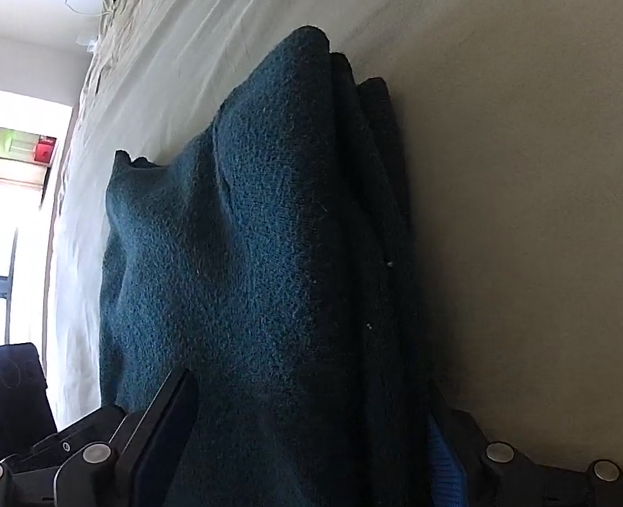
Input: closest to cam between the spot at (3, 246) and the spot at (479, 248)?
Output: The spot at (479, 248).
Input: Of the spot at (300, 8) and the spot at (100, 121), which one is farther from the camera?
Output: The spot at (100, 121).
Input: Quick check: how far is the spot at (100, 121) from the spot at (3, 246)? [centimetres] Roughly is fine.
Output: 233 cm.
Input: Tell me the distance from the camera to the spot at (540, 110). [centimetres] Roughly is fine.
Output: 13 cm.
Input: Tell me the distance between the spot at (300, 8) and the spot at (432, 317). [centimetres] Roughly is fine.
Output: 25 cm.
